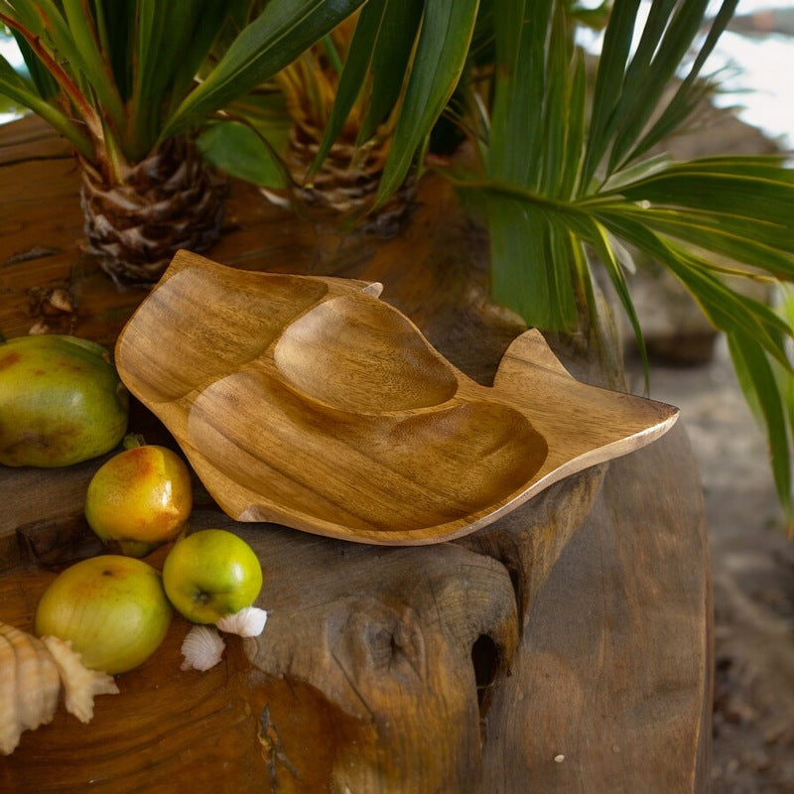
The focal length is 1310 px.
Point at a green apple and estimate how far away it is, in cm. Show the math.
Pixel: (107, 611)
Edge pixels: (39, 602), (170, 619)
Span in pixels = √((170 − 39)² + (619 − 602)²) = 132 px
Physical span ≈ 7.1 cm
Depth = focal length × physical span / span in pixels = 1310 × 7.1 / 132 = 70.5 cm
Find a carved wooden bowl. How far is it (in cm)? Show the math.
Pixel: (358, 406)
Edge pixels: (116, 354), (656, 438)
Span in pixels = √((656 − 116)² + (438 − 354)²) = 546 px
Physical span ≈ 33.6 cm
Depth = focal length × physical span / span in pixels = 1310 × 33.6 / 546 = 80.6 cm
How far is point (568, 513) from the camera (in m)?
0.788
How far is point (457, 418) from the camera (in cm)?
80.2
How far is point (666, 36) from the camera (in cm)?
81.8
